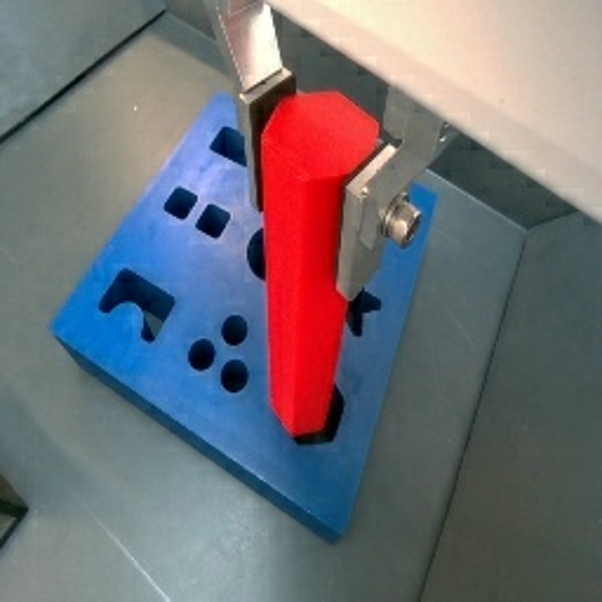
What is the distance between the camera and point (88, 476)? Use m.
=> 0.269 m from the camera.
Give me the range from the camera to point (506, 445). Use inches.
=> 10.2 in, roughly.
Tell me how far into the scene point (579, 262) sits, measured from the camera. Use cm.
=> 30.3 cm.
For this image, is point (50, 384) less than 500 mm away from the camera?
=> yes
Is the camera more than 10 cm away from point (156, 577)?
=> yes
